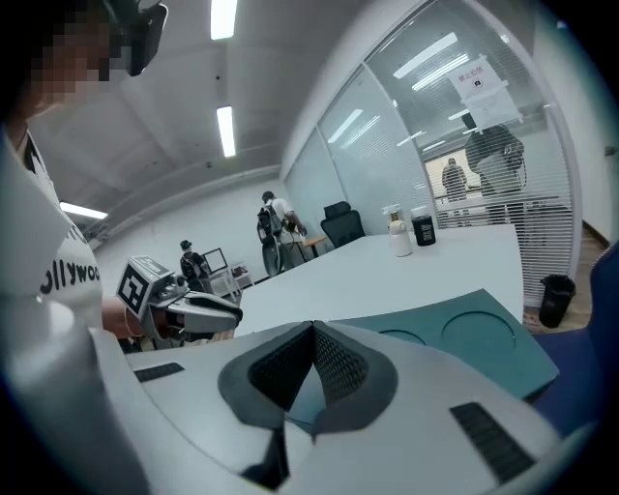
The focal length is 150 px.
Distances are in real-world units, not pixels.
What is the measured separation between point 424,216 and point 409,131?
990mm

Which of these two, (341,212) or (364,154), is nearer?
(364,154)

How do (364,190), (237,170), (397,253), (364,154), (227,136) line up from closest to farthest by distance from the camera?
1. (397,253)
2. (364,154)
3. (364,190)
4. (227,136)
5. (237,170)

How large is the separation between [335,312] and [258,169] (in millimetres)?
3675

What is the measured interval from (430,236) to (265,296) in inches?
29.22

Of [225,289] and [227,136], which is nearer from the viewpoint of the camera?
[227,136]

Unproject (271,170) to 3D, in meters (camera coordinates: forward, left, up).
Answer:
(3.405, 1.045, 1.996)

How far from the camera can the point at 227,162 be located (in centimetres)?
321.8

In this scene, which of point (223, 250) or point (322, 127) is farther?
point (223, 250)

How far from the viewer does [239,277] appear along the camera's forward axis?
332.5 cm

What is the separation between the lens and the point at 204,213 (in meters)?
3.27

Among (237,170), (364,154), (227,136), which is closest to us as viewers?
(364,154)

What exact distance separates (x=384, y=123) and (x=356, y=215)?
1034 mm

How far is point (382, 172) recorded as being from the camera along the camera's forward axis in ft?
4.24

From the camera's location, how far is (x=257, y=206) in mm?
3749

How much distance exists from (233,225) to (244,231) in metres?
0.32

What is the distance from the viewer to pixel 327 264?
786 millimetres

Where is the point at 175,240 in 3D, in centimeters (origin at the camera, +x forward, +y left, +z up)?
(299.6, 357.0, 21.8)

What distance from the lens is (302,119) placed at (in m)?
1.94

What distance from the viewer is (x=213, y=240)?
3369 millimetres

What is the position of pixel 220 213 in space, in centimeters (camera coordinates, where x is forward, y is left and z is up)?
(341.2, 241.8, 93.1)

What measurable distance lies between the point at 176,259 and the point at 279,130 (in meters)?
4.09

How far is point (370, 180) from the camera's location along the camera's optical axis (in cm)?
145.9
